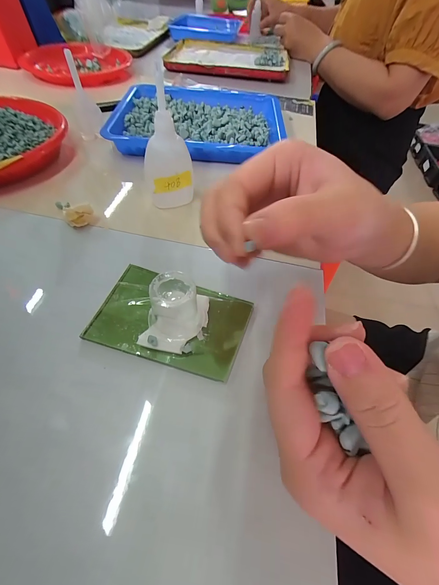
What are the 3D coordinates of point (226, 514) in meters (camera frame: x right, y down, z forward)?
(0.004, 0.109, 0.125)

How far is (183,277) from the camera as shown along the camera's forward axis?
6.22 inches

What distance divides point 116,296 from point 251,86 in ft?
1.65

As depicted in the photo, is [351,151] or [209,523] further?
[351,151]

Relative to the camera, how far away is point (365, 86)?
51.1 centimetres

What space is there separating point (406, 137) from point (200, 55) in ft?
1.74

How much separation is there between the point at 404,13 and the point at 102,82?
529 mm

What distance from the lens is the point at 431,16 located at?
1.345ft

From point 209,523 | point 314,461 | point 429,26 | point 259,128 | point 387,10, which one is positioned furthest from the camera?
point 387,10

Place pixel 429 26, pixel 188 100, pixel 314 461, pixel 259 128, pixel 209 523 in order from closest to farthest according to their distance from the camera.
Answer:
pixel 314 461
pixel 209 523
pixel 259 128
pixel 188 100
pixel 429 26

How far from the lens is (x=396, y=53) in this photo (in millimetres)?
460

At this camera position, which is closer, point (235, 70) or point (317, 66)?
point (235, 70)

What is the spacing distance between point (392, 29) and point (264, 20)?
37.4 centimetres

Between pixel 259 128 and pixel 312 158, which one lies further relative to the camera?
pixel 259 128

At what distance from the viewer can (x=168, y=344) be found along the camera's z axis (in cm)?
16.6

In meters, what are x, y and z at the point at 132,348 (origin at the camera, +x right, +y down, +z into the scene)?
(-0.057, 0.037, 0.166)

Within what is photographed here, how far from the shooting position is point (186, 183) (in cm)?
24.5

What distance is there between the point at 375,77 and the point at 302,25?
200mm

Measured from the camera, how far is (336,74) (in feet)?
1.74

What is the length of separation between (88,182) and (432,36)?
23.78 inches

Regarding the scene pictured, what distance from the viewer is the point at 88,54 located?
1.551ft

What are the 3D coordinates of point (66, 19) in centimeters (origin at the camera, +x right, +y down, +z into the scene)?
(-30.4, -54.2, 50.3)

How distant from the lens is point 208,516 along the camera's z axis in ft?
0.41
